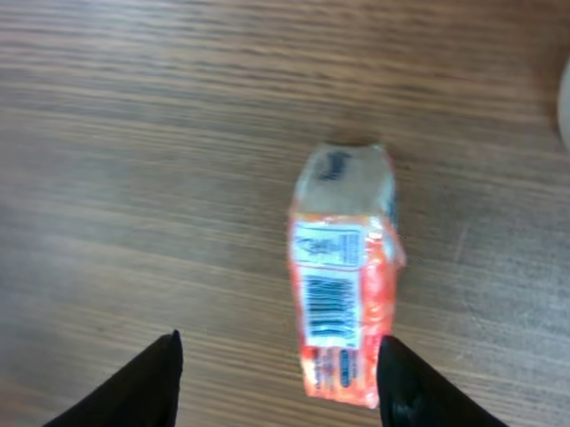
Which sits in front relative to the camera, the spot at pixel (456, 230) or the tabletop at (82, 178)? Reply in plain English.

Of the spot at pixel (456, 230) and the tabletop at (82, 178), the one in front from the camera's view is the spot at pixel (456, 230).

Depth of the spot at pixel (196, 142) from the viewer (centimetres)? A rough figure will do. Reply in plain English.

The distance from the camera to the spot at pixel (196, 142) is 15 centimeters.

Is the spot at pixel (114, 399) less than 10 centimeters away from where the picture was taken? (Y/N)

Y

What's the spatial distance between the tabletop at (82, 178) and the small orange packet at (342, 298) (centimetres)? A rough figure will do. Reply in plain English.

The straight-line distance between the tabletop at (82, 178) and the small orange packet at (342, 298) is 13 centimeters.

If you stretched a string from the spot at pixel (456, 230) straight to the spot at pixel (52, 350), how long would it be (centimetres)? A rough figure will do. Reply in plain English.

The actual distance between the spot at pixel (456, 230) and the spot at pixel (52, 350) is close to 25 centimeters.

